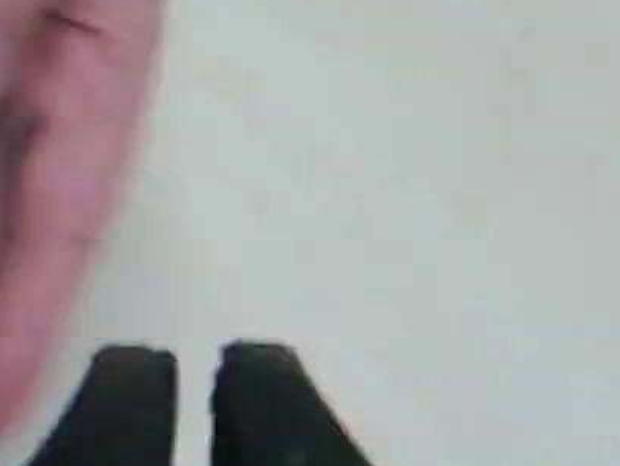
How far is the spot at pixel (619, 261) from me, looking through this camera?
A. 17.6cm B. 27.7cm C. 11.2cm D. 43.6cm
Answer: D
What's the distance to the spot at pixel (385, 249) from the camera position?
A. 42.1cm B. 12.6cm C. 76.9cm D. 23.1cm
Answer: A
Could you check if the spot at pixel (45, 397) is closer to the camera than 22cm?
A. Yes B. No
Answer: B
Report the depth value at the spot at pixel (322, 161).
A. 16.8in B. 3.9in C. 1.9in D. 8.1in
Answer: A
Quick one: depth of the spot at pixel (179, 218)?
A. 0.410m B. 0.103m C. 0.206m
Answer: A
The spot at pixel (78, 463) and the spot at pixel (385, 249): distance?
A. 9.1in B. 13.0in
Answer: B
